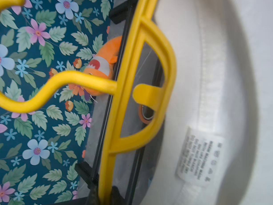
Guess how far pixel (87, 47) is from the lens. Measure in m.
0.578
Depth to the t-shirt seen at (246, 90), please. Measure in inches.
3.2
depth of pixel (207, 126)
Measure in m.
0.085
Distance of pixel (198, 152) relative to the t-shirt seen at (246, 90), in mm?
35
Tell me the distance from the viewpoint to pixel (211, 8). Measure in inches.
3.0
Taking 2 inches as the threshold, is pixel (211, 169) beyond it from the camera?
Yes
